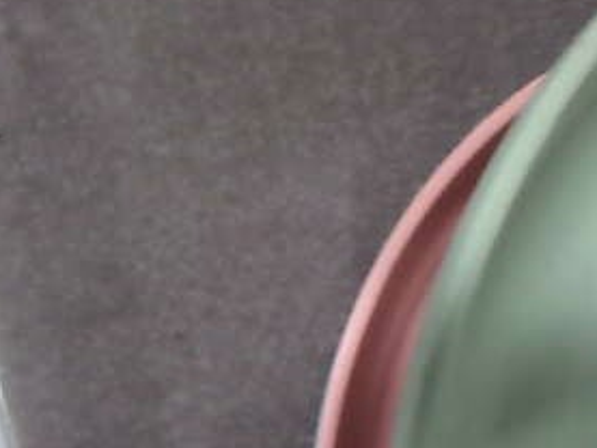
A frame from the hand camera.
What's the depth to the spot at pixel 115,210? Give it in mm.
208 millimeters.
Is the spot at pixel 447,358 more in the foreground than the spot at pixel 205,412? Answer yes or no.
Yes.
Depth of the spot at pixel 82,390 from the viewer? Give it in mm.
202 millimeters.
Range to the spot at pixel 179,18? Give it in mm.
215 millimeters.
